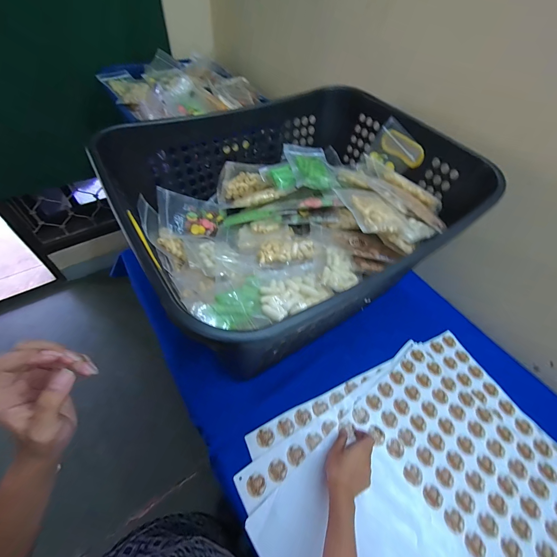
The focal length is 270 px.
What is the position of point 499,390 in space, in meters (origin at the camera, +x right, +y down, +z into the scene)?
(0.470, 0.238, 0.575)

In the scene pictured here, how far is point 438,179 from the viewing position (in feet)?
1.707

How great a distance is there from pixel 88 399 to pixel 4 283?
78.3 centimetres

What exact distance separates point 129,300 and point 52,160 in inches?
28.77

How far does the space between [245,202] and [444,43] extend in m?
0.630

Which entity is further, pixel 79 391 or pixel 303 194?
pixel 79 391

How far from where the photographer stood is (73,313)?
146.4 centimetres

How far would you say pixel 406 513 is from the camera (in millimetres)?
438

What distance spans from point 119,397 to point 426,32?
175.7cm

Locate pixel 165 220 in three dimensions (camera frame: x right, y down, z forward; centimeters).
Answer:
(-22.1, -11.5, 52.9)

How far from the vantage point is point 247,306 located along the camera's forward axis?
0.378 metres

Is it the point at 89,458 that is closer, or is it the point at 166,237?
the point at 166,237

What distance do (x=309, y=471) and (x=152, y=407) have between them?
1084mm

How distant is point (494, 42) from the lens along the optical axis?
0.568m

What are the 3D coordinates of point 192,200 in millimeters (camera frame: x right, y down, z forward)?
(-185, -168, 581)

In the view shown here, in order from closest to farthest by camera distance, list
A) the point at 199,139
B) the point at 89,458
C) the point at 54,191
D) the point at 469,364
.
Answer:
the point at 199,139 < the point at 469,364 < the point at 89,458 < the point at 54,191

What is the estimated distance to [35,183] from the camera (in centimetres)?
118.7

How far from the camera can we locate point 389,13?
728 mm

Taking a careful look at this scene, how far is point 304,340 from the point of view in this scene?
537 millimetres

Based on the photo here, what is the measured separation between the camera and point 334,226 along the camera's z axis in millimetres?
558

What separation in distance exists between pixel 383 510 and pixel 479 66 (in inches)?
35.63

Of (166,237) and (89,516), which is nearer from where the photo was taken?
(166,237)

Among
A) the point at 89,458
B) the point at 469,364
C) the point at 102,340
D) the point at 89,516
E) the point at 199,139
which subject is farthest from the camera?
the point at 102,340
